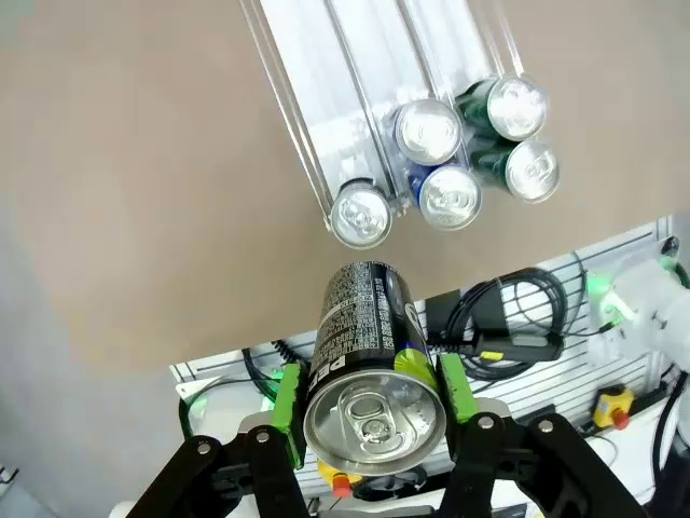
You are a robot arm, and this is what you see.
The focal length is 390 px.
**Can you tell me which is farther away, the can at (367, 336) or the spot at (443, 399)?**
can at (367, 336)

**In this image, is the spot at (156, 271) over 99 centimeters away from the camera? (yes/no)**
no

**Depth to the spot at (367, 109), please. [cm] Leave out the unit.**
40

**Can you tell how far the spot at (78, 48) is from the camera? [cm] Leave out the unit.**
38

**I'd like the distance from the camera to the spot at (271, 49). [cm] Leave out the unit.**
39

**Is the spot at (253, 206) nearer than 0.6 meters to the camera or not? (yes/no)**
yes

